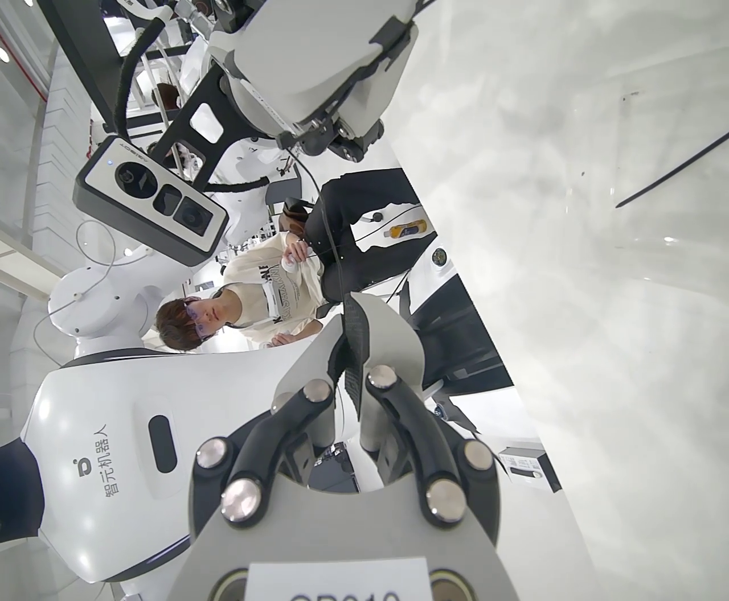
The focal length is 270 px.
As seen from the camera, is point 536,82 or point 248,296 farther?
point 248,296

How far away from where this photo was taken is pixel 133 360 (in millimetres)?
369

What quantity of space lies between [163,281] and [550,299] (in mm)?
548

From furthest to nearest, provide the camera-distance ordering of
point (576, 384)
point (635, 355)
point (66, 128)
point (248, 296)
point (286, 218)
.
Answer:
point (66, 128), point (286, 218), point (248, 296), point (576, 384), point (635, 355)

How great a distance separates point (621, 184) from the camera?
0.14 meters

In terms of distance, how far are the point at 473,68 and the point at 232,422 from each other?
49.8 cm

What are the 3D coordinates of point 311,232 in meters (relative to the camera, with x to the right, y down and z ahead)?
(-0.163, -0.288, 1.137)

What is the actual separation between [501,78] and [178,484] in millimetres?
529

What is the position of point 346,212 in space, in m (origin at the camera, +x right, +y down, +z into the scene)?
(-0.017, -0.349, 1.061)

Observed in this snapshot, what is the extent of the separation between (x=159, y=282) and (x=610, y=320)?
58.3 centimetres

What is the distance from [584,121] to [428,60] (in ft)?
0.58

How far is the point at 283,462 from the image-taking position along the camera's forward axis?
68mm

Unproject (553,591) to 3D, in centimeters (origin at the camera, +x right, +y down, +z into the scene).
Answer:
(98.3, 137.1, 115.1)

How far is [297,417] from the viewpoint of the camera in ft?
0.24

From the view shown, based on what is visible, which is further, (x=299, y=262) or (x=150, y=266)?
(x=299, y=262)

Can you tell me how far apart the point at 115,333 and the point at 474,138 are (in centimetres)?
53.9

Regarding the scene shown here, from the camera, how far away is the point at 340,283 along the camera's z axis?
1043 mm

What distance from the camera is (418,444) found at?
0.07 metres

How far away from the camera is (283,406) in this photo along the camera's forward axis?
0.08 m

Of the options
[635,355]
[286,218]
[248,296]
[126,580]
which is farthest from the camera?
[286,218]

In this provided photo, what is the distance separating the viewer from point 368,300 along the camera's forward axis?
0.11 metres

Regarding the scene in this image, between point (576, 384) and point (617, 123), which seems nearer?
point (617, 123)

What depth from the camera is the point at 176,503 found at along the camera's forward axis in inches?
12.70
